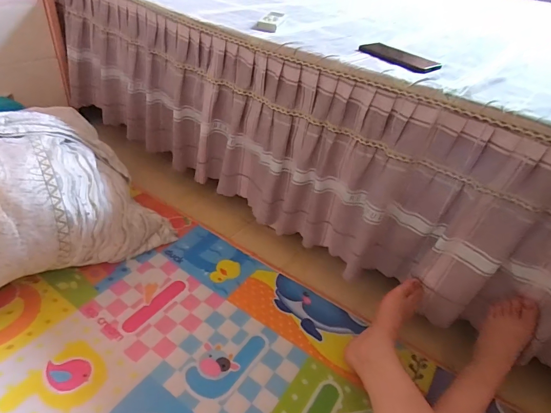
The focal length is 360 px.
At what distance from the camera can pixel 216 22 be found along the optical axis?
0.84 metres

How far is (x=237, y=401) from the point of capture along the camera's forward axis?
0.65m

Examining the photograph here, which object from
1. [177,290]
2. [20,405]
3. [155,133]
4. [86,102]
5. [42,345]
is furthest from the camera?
[86,102]

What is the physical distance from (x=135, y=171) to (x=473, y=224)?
90.4 centimetres

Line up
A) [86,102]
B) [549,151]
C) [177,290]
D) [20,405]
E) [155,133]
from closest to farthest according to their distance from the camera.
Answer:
1. [549,151]
2. [20,405]
3. [177,290]
4. [155,133]
5. [86,102]

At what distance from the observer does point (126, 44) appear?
1.03 m

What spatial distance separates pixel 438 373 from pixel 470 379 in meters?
0.12

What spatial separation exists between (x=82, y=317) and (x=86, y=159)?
1.060 feet

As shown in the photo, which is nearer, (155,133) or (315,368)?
(315,368)

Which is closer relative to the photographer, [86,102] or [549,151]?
[549,151]

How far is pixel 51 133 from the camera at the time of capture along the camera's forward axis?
0.77m

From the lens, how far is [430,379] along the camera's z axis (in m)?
0.72

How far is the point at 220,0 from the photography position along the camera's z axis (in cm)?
100.3

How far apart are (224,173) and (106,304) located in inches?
16.55

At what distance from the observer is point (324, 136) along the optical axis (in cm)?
75.4

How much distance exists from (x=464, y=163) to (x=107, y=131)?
1039 millimetres

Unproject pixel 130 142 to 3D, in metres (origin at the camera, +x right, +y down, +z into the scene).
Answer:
(-0.462, -0.203, 1.155)

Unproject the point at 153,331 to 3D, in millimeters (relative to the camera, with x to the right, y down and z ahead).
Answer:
(-244, 250, 729)

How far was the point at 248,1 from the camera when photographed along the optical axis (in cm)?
102.8

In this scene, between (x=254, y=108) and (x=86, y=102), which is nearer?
(x=254, y=108)

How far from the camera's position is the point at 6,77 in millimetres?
1103

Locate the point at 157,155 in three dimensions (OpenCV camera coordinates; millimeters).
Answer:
(-366, -159, 1130)

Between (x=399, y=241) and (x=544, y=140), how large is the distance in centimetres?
31.2
